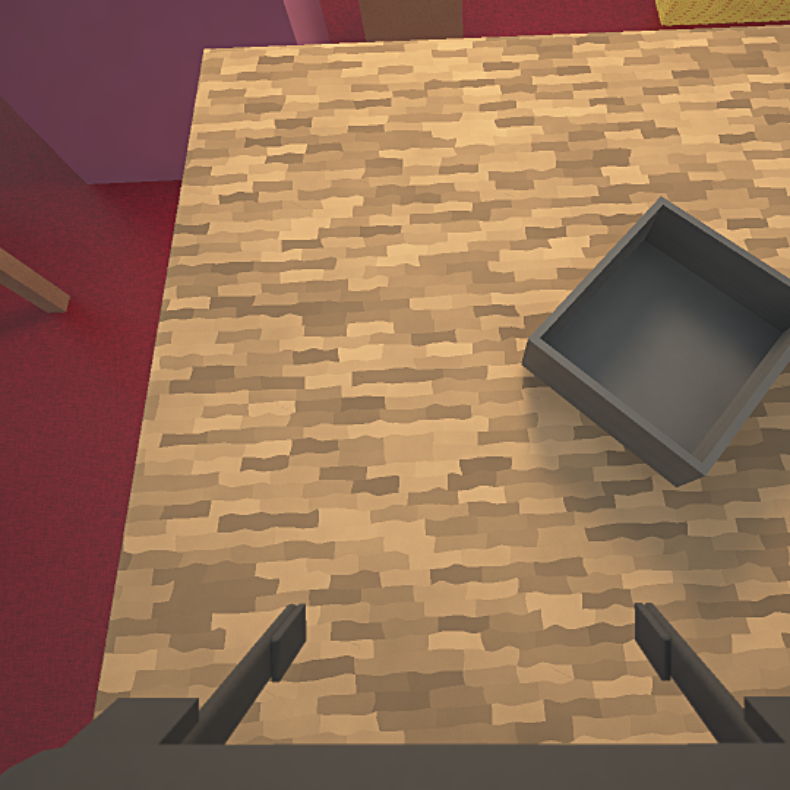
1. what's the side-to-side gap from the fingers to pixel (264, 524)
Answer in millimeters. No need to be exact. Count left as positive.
+145
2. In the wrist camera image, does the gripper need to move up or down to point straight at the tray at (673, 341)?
up
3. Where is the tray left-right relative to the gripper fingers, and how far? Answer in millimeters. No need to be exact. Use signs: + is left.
-163
